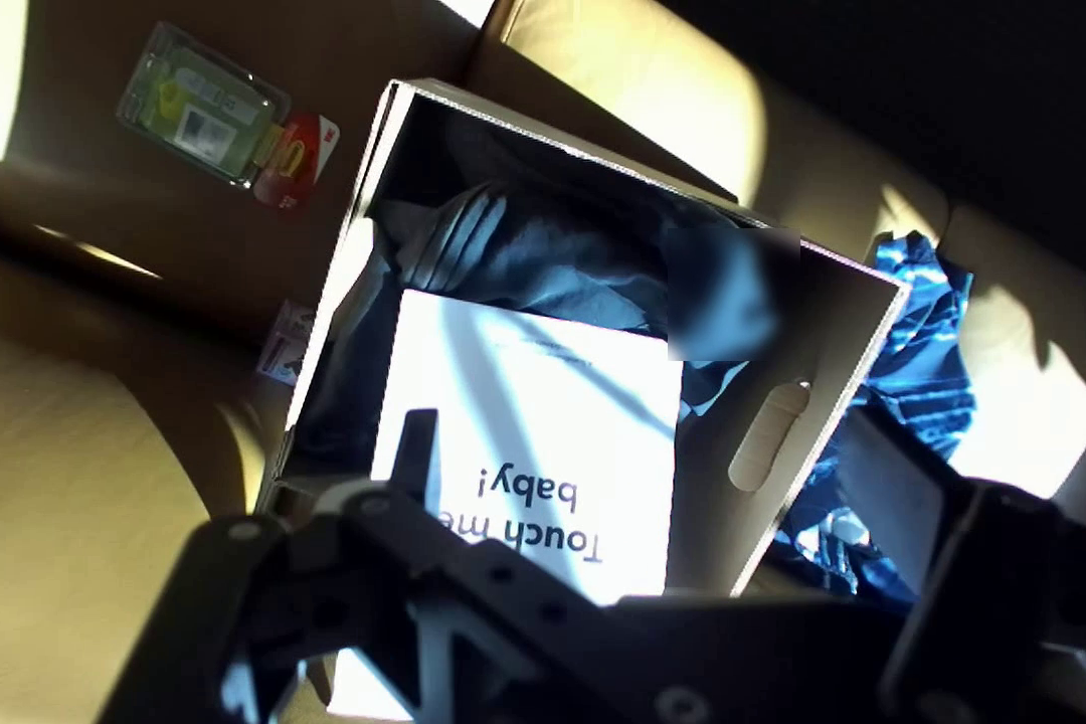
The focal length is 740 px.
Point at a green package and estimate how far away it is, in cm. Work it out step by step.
Pixel: (207, 106)
Opposite edges: (178, 151), (228, 62)
Size in pixels = √((228 - 178)² + (151 - 62)²) = 102 px
Real size ≈ 9.5 cm
Distance from the camera = focal length · real size / size in pixels = 740 · 9.5 / 102 = 68.9 cm
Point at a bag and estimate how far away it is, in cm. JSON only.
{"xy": [923, 356], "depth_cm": 87.9}
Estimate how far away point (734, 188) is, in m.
0.80
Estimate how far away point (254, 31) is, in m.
0.67
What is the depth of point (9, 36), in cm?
64.7
